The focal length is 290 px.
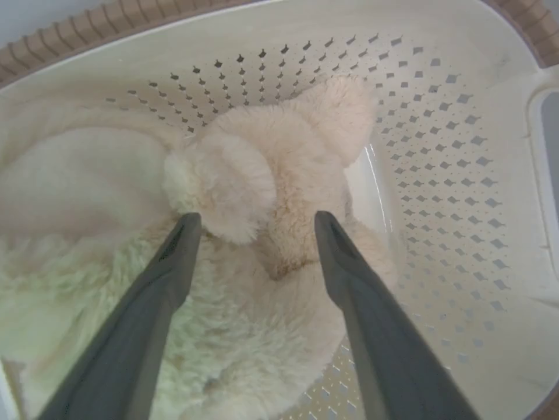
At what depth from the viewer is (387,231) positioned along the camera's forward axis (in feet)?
0.86

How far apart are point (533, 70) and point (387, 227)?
0.501 feet

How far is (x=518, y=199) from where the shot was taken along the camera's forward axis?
153 mm

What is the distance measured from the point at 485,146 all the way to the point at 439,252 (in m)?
0.08

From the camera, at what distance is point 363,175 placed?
26.6cm

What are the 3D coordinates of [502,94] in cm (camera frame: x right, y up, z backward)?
(11.2, 5.8, -14.8)

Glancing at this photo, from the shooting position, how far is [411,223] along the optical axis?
23.6 cm

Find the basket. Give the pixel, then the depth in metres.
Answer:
(457, 145), 0.180 metres

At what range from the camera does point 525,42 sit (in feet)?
0.43

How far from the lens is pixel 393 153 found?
0.24m

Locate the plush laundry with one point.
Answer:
(241, 169)

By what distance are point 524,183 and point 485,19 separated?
0.08 meters

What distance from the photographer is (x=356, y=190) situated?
0.875 ft

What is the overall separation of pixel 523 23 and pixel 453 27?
31mm

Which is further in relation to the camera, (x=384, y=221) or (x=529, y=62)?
(x=384, y=221)

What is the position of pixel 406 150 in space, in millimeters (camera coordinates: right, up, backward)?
(96, 45, -224)

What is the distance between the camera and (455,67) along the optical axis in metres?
0.17
